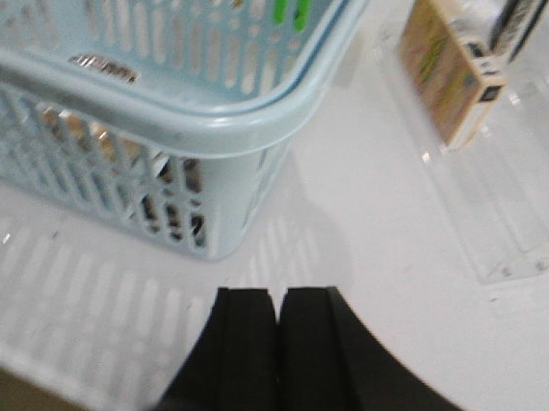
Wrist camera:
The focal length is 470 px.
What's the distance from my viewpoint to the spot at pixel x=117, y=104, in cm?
21 centimeters

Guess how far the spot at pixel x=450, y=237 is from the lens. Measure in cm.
42 centimeters

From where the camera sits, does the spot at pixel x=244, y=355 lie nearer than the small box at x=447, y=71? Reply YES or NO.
YES

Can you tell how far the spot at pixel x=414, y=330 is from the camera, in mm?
365 millimeters

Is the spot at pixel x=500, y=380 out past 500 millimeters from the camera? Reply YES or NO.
NO

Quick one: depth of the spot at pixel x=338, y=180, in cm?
44 centimeters

